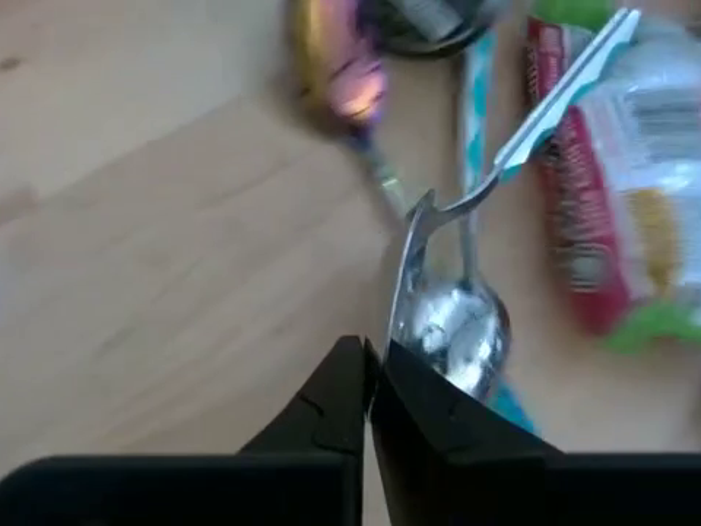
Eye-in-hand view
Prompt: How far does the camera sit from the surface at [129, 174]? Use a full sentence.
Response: The scene depth at the surface at [129, 174] is 12.6 cm.

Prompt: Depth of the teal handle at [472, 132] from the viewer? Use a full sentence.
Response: Relative to the camera, the teal handle at [472, 132] sits at a depth of 18.0 cm.

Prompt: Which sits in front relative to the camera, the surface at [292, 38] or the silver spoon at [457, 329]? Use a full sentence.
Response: Between the surface at [292, 38] and the silver spoon at [457, 329], the one more in the foreground is the silver spoon at [457, 329].

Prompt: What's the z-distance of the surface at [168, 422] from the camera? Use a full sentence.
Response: The estimated depth of the surface at [168, 422] from the camera is 11.4 cm.

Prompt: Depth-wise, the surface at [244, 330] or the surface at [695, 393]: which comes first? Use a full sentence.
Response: In the comparison between the surface at [244, 330] and the surface at [695, 393], the closer to the camera is the surface at [244, 330].

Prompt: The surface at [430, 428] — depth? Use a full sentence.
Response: In this image, the depth of the surface at [430, 428] is roughly 6.5 cm.

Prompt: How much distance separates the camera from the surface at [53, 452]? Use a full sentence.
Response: The camera is separated from the surface at [53, 452] by 10.2 cm.

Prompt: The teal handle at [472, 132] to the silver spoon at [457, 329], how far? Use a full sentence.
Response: The distance of the teal handle at [472, 132] from the silver spoon at [457, 329] is about 8.0 cm.

